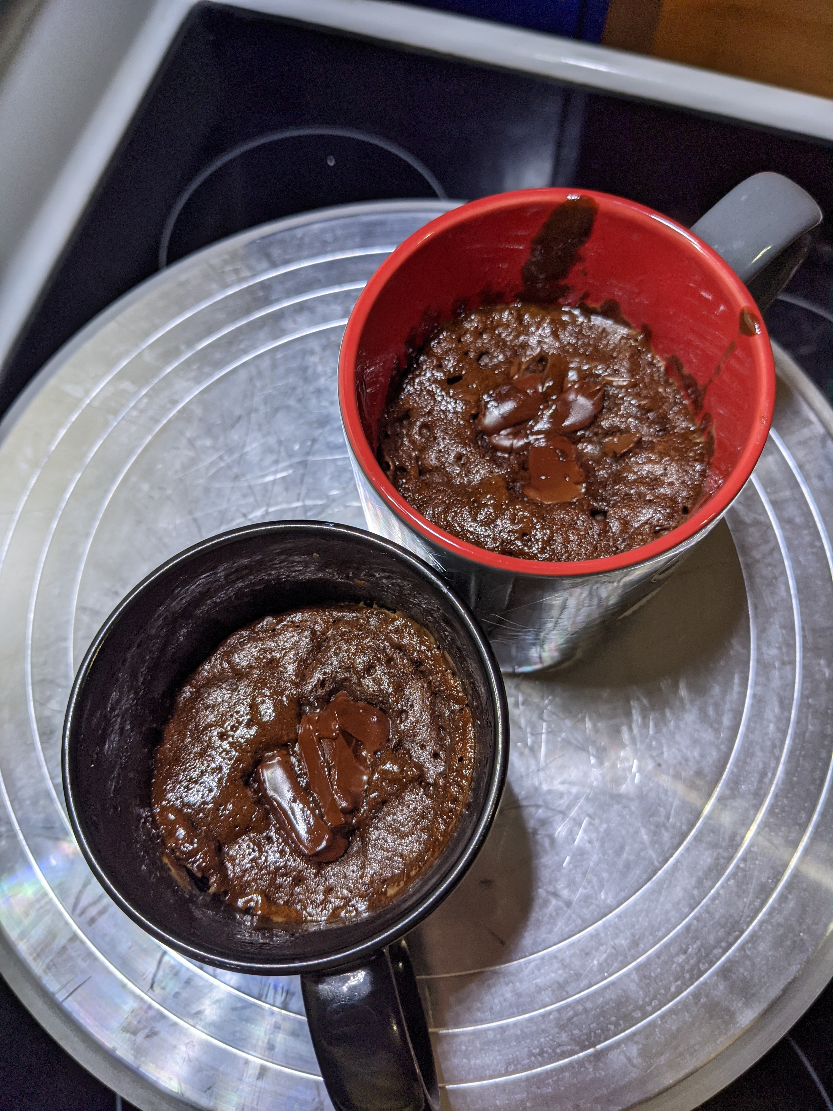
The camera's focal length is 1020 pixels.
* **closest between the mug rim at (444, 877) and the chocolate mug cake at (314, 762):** the mug rim
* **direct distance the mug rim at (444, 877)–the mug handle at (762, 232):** 5.6 inches
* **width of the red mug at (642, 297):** 3.4 inches
